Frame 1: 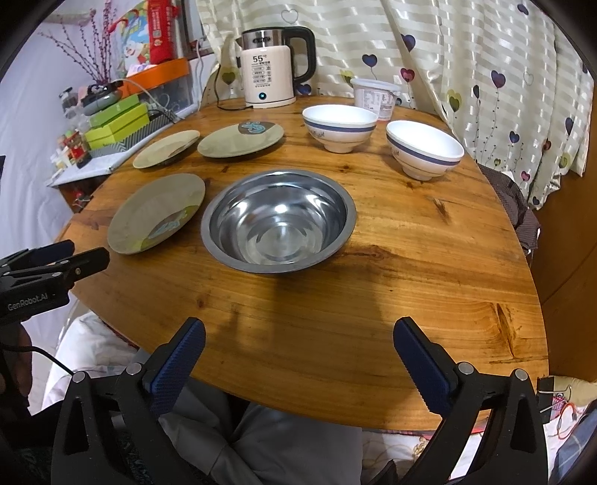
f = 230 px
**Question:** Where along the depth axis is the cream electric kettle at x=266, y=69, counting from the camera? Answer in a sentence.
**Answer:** The distance between the camera and the cream electric kettle at x=266, y=69 comes out to 43.7 cm.

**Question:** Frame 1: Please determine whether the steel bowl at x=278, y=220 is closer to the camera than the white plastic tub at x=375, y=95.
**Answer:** Yes.

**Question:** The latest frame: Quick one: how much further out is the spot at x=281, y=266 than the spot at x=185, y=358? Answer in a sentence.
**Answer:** Measured from the camera, the spot at x=281, y=266 sits behind the spot at x=185, y=358 by 6.7 cm.

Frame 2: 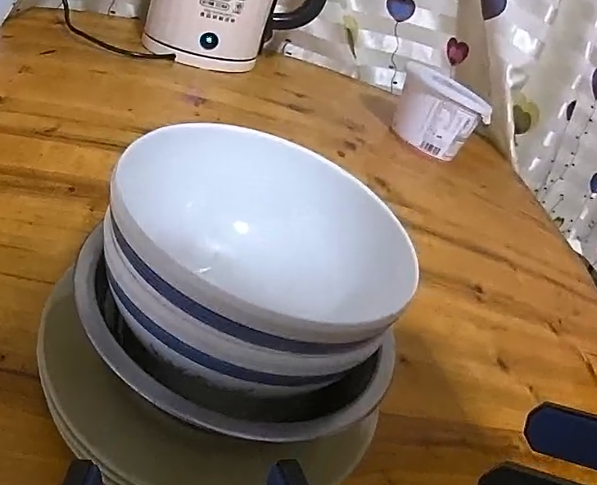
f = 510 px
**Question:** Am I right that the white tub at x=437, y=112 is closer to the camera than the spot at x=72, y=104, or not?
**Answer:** No.

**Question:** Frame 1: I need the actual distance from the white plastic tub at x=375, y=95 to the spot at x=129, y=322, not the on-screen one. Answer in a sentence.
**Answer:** In the real scene, the white plastic tub at x=375, y=95 and the spot at x=129, y=322 are separated by 55.2 cm, point to point.

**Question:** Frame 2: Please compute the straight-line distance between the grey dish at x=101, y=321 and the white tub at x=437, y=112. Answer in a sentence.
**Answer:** The straight-line distance between the grey dish at x=101, y=321 and the white tub at x=437, y=112 is 50.7 cm.

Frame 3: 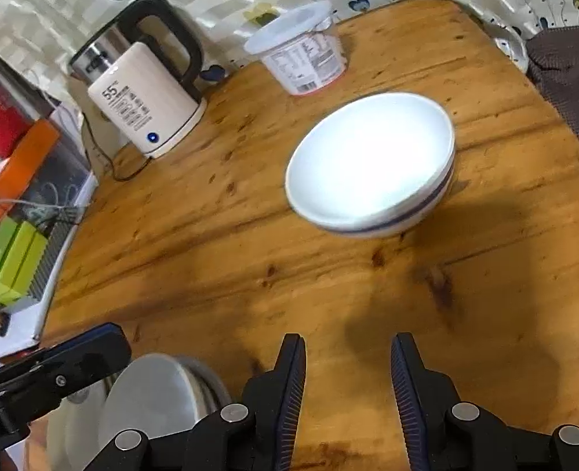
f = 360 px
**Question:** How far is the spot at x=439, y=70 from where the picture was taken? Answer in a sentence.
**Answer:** Looking through the camera, the spot at x=439, y=70 is about 32.2 cm away.

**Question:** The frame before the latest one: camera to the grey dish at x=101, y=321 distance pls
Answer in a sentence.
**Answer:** Looking through the camera, the grey dish at x=101, y=321 is about 15.3 cm away.

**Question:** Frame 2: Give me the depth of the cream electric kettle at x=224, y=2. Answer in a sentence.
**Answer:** From the lens, the cream electric kettle at x=224, y=2 is about 52.4 cm away.

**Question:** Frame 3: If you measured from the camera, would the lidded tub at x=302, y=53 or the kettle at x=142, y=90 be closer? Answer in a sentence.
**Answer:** In the comparison between the lidded tub at x=302, y=53 and the kettle at x=142, y=90, the closer to the camera is the lidded tub.

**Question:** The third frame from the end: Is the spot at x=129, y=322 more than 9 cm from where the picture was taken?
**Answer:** Yes.

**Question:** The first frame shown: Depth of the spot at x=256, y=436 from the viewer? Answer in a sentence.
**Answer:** Seen from the camera, the spot at x=256, y=436 lies at a depth of 19.3 cm.

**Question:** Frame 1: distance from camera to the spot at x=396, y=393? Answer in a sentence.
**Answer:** The z-distance from the camera to the spot at x=396, y=393 is 12.5 cm.

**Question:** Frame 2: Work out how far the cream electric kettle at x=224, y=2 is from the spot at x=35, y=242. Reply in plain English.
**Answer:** Straight-line distance, the cream electric kettle at x=224, y=2 to the spot at x=35, y=242: 39.1 cm.

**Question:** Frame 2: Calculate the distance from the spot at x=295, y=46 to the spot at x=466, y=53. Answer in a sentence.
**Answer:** A straight line from the spot at x=295, y=46 to the spot at x=466, y=53 would be 29.9 cm long.

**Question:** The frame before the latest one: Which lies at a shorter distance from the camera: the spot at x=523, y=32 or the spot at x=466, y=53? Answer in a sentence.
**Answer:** Of the spot at x=523, y=32 and the spot at x=466, y=53, the lower depth value goes to the spot at x=523, y=32.

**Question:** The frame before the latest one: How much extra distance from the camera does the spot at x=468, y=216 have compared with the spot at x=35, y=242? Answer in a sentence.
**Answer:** The offset in depth of the spot at x=468, y=216 relative to the spot at x=35, y=242 is 25.7 cm.

